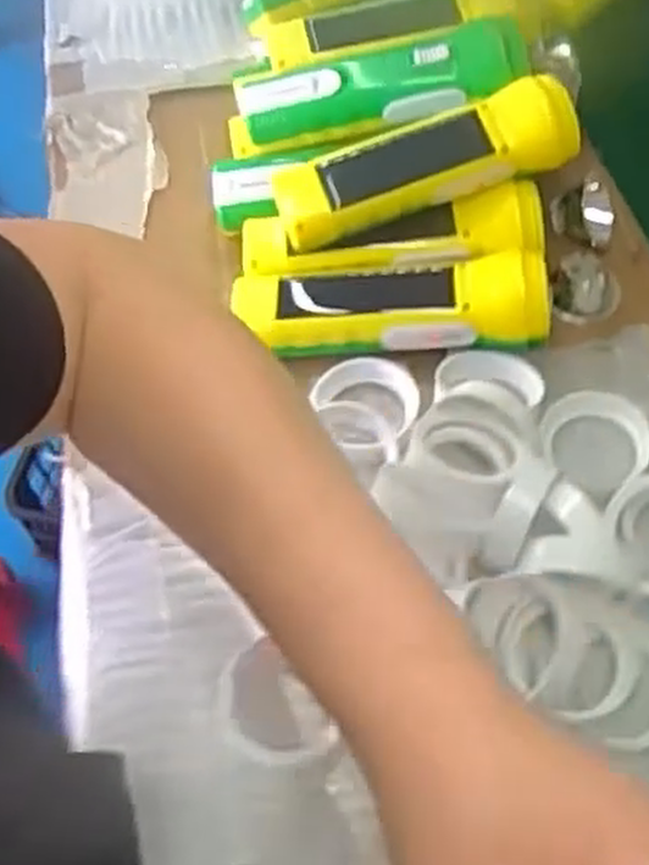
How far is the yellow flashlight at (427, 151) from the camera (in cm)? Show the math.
Opposite edges: (278, 213), (577, 111)
True size ≈ 16.8 cm
Apparent size = √((577 - 278)² + (213 - 111)²) = 316 px
Focal length ≈ 970 px
Distance from the camera = focal length · true size / apparent size = 970 · 16.8 / 316 = 51.6 cm
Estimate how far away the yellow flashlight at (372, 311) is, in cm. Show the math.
Opposite edges: (229, 309), (551, 293)
True size ≈ 16.8 cm
Apparent size = √((551 - 229)² + (309 - 293)²) = 322 px
Distance from the camera = focal length · true size / apparent size = 970 · 16.8 / 322 = 50.6 cm
